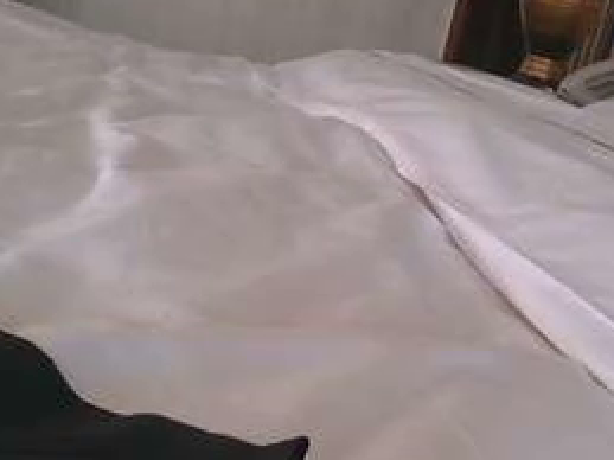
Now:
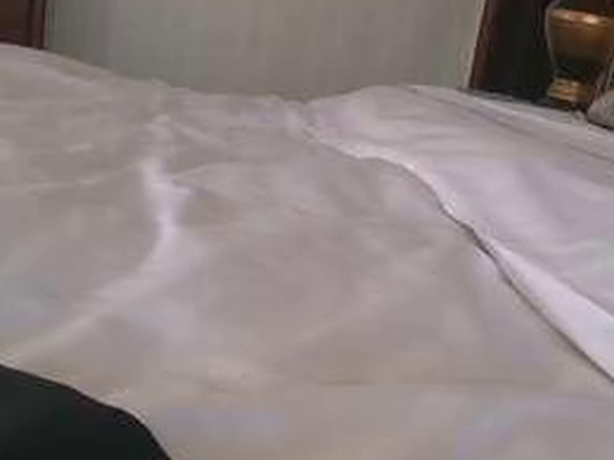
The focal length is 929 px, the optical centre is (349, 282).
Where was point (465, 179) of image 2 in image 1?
[419, 139]
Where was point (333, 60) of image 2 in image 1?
[307, 27]
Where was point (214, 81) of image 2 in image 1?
[186, 43]
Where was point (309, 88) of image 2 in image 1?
[282, 55]
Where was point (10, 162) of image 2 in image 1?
out of view
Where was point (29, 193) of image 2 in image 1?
out of view
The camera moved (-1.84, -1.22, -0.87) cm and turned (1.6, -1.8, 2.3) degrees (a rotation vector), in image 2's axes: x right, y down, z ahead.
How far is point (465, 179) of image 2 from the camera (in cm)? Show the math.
Same point in image 1: (419, 139)
Lens distortion: small
With the camera's turn undone = (419, 139) rotated by (-1.6, 1.8, -2.3) degrees = (443, 162)
Shift in x = 443 - 465 = -22 px
Pixels from centre = 443 - 349 = 94 px
Depth = (focal length * move right - pixels from centre * move ahead) / shift = (929 * (-1.84) - 94 * (-0.87)) / (-22) = (-1709.36 - (-81.78)) / (-22) = -1627.58 / (-22) = 74.0 cm
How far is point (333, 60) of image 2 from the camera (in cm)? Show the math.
Same point in image 1: (307, 27)
Lens distortion: small
With the camera's turn undone = (307, 27) rotated by (-1.6, 1.8, -2.3) degrees = (327, 56)
Shift in x = 327 - 333 = -6 px, too small to triangulate
Depth ≈ 339.6 cm
